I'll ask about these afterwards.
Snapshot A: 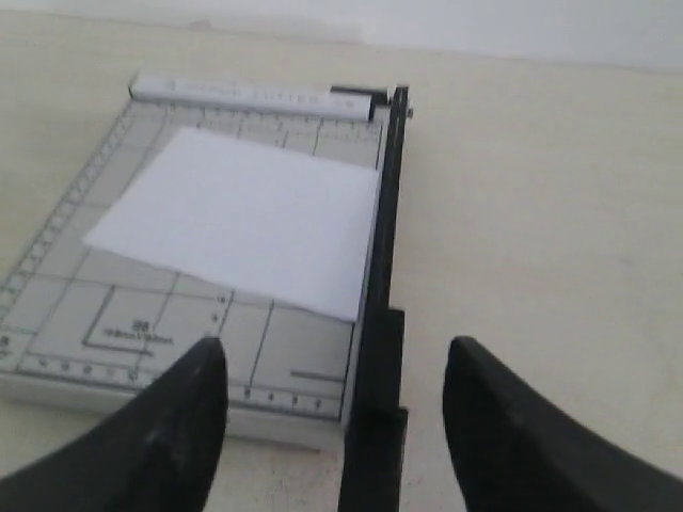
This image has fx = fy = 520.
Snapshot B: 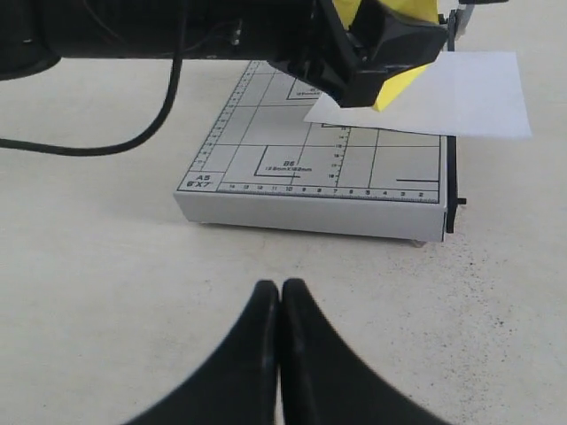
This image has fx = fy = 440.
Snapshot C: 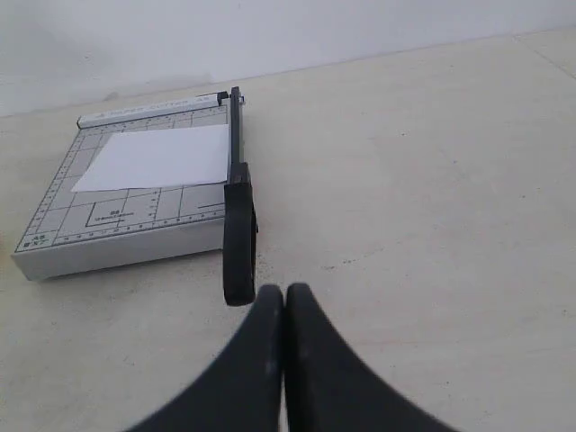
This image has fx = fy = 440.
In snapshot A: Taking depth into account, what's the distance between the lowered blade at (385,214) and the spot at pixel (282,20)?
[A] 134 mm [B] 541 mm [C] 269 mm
[C] 269 mm

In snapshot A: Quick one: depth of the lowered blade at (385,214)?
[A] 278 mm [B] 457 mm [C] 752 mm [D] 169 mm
[A] 278 mm

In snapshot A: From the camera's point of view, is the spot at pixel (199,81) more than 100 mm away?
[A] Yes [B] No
[A] Yes

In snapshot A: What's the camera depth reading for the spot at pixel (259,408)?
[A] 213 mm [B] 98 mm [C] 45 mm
[A] 213 mm

